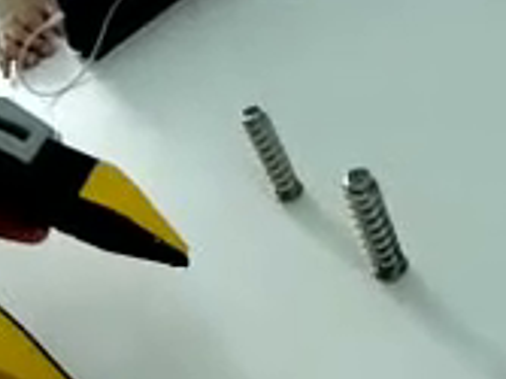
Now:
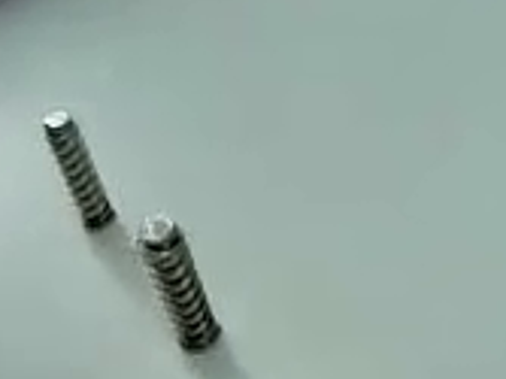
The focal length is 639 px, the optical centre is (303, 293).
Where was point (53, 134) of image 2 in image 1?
[247, 124]
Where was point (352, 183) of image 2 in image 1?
[497, 142]
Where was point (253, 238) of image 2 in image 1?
[422, 192]
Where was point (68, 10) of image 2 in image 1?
[214, 32]
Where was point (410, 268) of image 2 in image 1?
out of view
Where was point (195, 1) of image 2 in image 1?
[330, 11]
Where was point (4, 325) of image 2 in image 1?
[220, 285]
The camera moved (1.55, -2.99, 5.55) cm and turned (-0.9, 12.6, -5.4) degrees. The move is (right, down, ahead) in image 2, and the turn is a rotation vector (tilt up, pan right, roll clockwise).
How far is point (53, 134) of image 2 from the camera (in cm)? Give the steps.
Same point in image 1: (247, 124)
Lens distortion: too large to triangulate
Depth by eye ≈ 23.5 cm
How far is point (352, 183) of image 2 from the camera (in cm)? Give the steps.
Same point in image 1: (497, 142)
Lens distortion: too large to triangulate
Depth by eye ≈ 27.5 cm
